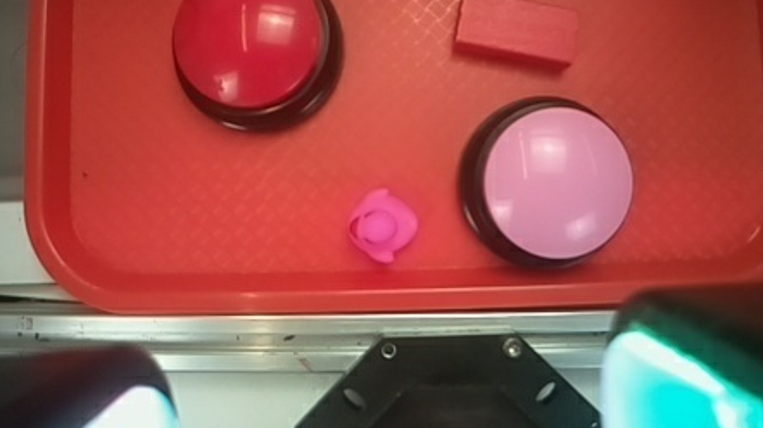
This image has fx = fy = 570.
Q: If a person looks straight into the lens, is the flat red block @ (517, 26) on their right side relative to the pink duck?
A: no
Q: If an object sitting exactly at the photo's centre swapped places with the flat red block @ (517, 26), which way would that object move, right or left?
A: right
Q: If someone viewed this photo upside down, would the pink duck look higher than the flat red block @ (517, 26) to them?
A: yes
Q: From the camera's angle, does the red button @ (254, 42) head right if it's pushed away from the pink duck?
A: no
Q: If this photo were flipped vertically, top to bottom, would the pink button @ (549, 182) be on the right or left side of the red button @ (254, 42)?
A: right
